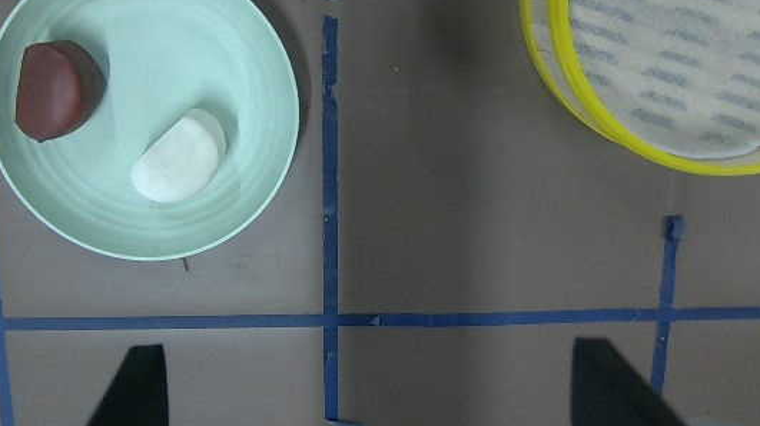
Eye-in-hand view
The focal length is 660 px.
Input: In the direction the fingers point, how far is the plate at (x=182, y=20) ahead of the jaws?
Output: Approx. 28.2 centimeters.
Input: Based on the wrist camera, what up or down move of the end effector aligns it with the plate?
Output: 9.2 centimeters up relative to the gripper axis.
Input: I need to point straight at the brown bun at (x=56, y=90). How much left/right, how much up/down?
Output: Shift it 17.0 centimeters to the left and 4.9 centimeters up.
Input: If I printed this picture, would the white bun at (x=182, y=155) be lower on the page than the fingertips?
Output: No.
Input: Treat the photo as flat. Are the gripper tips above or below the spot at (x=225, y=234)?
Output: In the photo, the gripper tips are below the spot at (x=225, y=234).
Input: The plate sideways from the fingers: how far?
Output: 9.9 centimeters to the left, approximately.
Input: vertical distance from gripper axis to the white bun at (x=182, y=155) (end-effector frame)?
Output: Move 0.9 centimeters up.
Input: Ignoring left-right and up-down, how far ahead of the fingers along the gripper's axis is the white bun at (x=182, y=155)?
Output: The white bun at (x=182, y=155) is 25.1 centimeters ahead.
